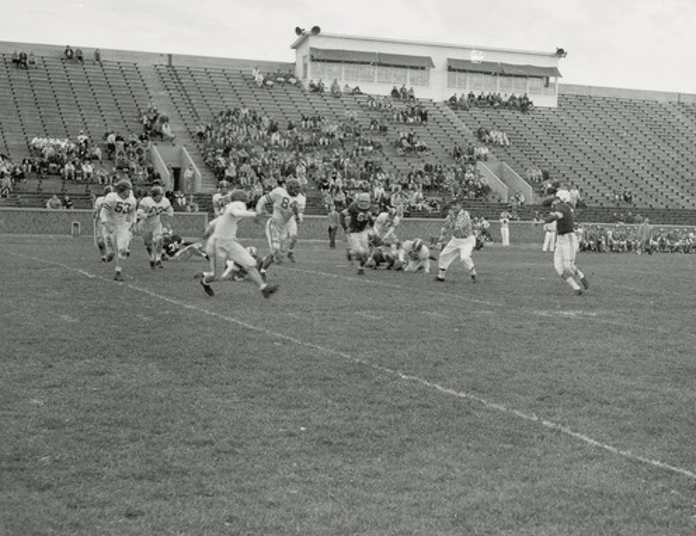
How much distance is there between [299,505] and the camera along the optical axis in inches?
211

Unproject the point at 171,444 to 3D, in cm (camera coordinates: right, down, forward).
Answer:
(-116, 116, 658)

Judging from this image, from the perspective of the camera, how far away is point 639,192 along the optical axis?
1840 inches

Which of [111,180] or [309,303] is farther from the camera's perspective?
[111,180]

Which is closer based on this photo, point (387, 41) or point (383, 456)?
point (383, 456)

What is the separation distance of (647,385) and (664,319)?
533cm

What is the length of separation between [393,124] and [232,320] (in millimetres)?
38471

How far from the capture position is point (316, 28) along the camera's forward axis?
5360cm

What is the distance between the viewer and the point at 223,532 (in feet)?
16.3

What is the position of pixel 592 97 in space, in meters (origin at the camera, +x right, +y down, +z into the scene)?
(15.04, -10.49, 58.80)

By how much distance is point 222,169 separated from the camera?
39.4 m

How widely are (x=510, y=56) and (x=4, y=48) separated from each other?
2768cm

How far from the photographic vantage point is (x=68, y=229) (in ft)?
116

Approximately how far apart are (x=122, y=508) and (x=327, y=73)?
164 feet

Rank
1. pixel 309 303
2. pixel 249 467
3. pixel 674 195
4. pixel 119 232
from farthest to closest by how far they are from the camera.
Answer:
pixel 674 195 > pixel 119 232 > pixel 309 303 > pixel 249 467

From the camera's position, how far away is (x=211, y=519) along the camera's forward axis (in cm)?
515

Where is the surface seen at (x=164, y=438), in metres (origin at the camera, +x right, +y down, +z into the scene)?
(-1.23, 1.15, 6.72)

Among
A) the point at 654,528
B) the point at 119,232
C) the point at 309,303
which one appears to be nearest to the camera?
the point at 654,528

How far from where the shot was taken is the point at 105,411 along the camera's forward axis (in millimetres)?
7453

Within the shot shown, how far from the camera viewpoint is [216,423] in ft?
23.5

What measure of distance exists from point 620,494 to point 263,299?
392 inches

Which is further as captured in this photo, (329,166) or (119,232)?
(329,166)

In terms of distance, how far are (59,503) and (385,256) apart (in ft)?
56.3
